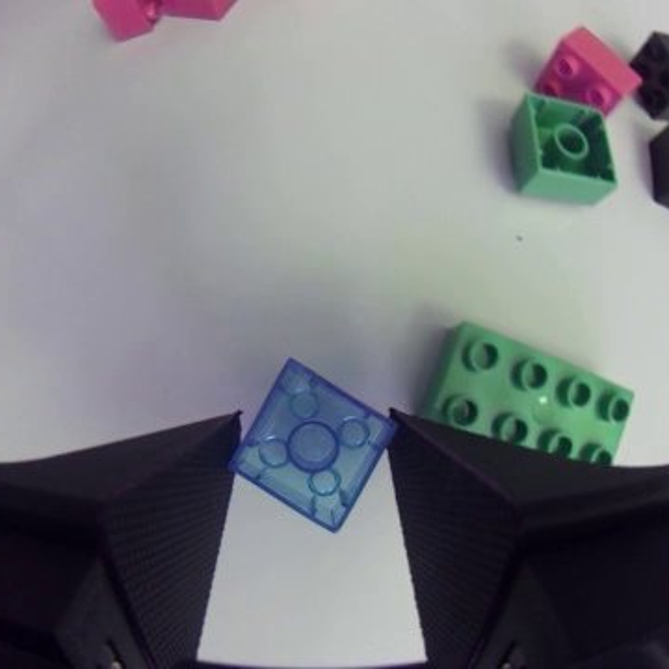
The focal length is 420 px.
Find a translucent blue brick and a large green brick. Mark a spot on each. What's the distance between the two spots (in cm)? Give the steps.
Translucent blue brick: at (316, 443), depth ≈ 8.9 cm
Large green brick: at (510, 393), depth ≈ 10.7 cm
Difference across the image ≈ 5.3 cm
Depth difference = 10.7 − 8.9 = 1.8 cm
Straight-line distance = √(difference across the image² + depth difference²) = √(5.3² + 1.8²) = 5.6 cm
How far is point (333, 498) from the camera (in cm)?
8.7
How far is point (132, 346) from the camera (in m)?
0.136
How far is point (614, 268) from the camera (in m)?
0.126
